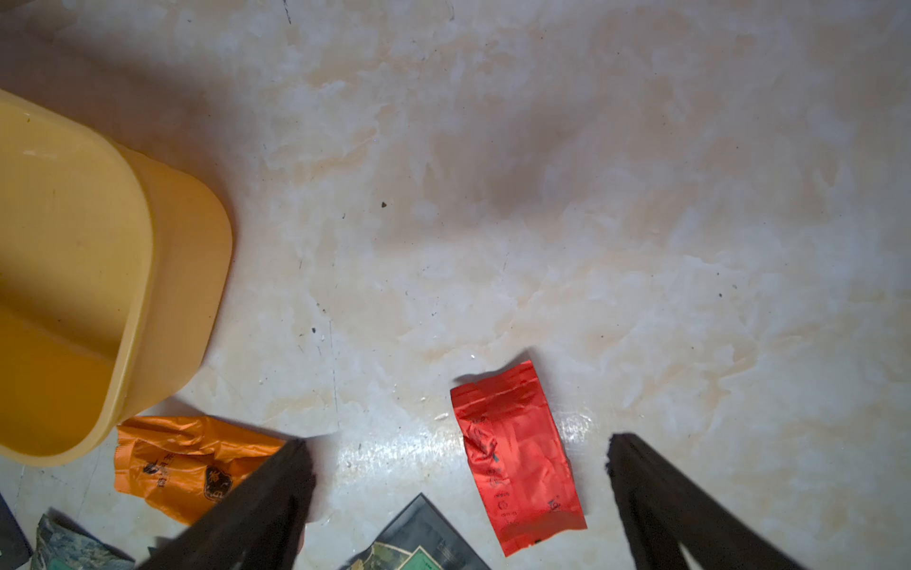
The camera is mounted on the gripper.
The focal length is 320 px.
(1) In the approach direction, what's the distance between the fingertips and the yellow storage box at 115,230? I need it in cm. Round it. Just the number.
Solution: 15
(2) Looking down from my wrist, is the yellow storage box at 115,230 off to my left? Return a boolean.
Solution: true
